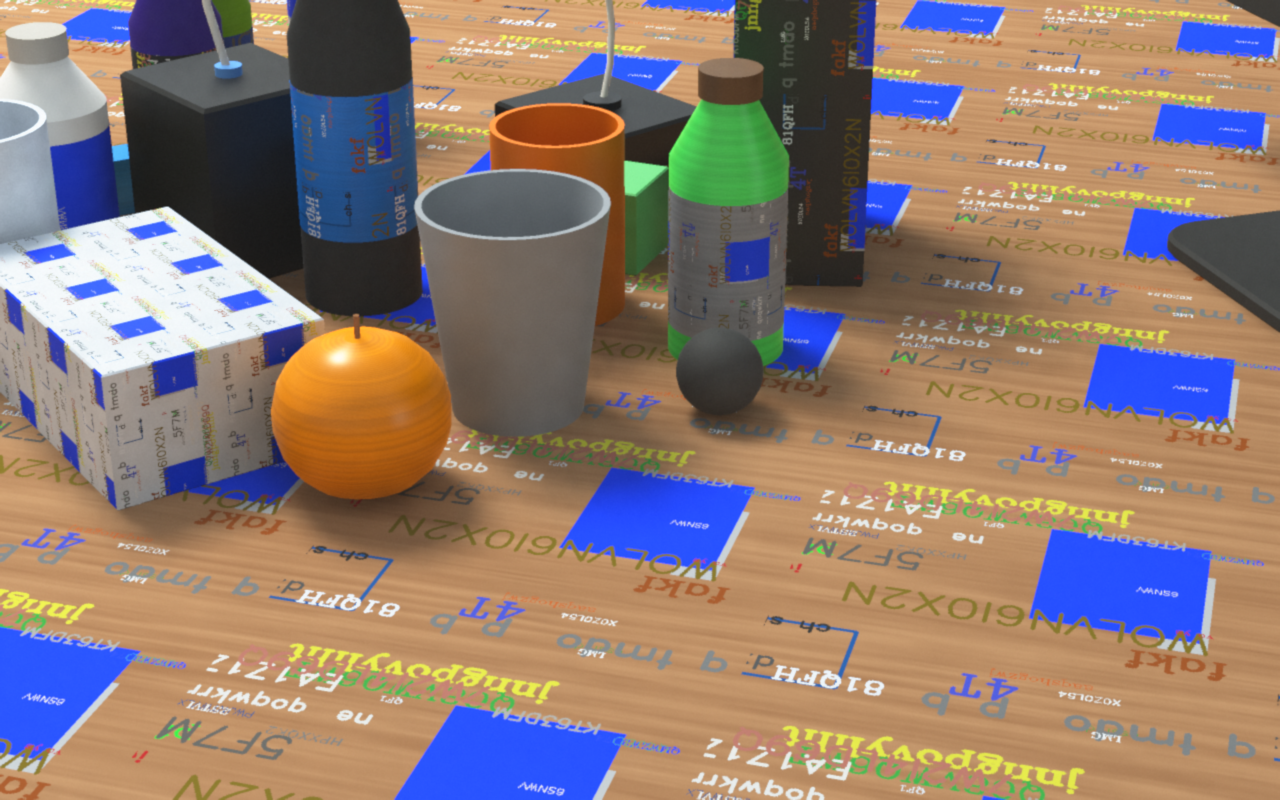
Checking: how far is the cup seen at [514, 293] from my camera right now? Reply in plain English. The estimated depth of the cup seen at [514, 293] from the camera is 94.3 cm.
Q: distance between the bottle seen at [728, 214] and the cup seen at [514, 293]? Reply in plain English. As the crow flies, the bottle seen at [728, 214] to the cup seen at [514, 293] is 12.2 cm.
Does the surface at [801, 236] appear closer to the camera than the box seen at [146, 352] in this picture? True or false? False.
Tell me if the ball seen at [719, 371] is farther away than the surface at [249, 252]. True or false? False.
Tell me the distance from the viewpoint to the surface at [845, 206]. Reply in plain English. From where the picture was taken, the surface at [845, 206] is about 111.6 cm away.
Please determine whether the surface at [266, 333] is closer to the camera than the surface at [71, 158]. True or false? True.
